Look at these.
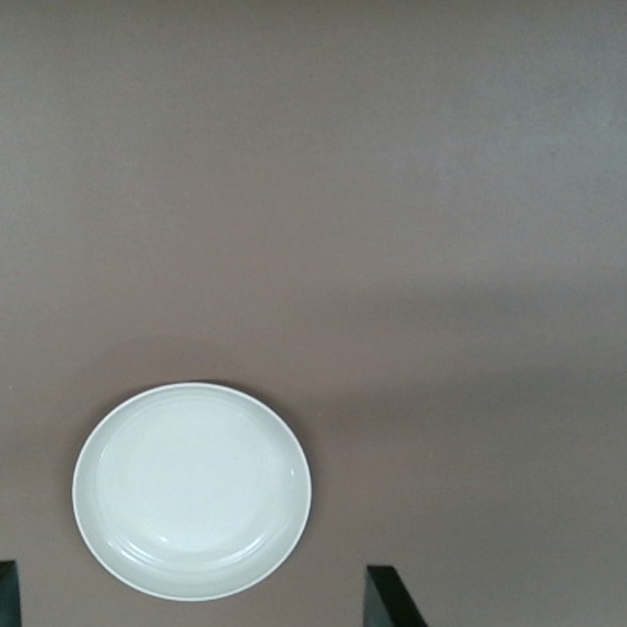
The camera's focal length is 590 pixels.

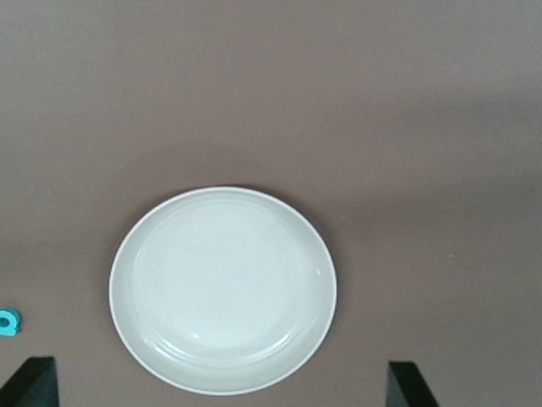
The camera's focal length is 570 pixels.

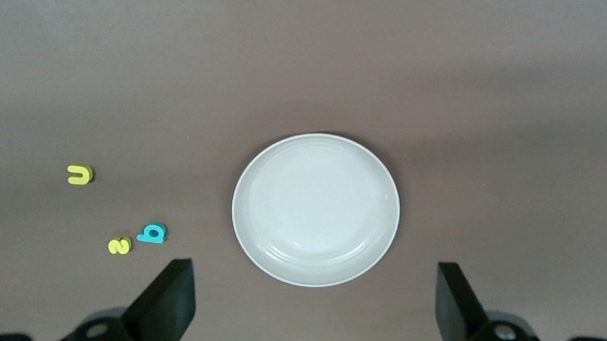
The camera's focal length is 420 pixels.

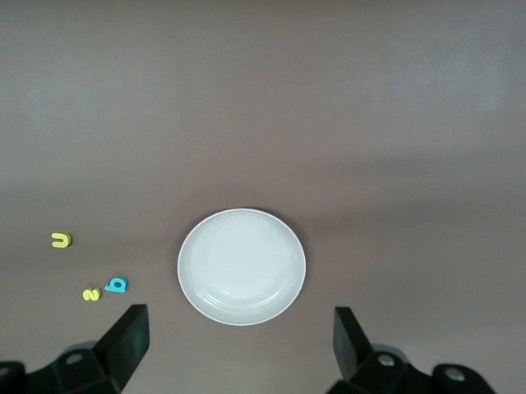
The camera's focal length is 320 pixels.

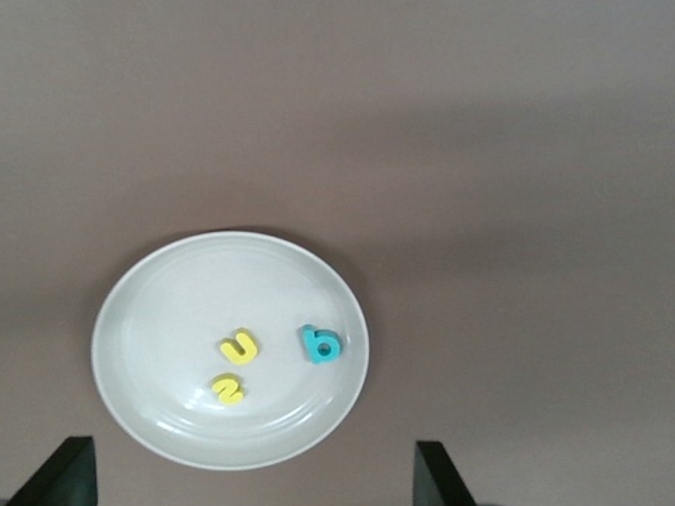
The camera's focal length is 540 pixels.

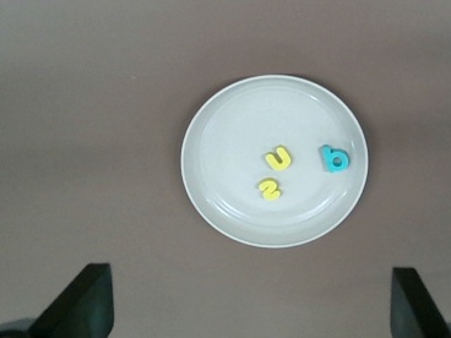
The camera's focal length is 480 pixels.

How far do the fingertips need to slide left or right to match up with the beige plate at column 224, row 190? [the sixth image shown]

5.6 cm left

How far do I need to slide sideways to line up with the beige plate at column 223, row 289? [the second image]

2.3 cm left

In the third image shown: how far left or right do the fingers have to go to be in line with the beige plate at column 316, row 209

2.3 cm left

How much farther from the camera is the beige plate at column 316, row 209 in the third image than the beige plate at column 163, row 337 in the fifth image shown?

11.3 cm

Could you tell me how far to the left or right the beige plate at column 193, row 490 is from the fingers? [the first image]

2.3 cm left

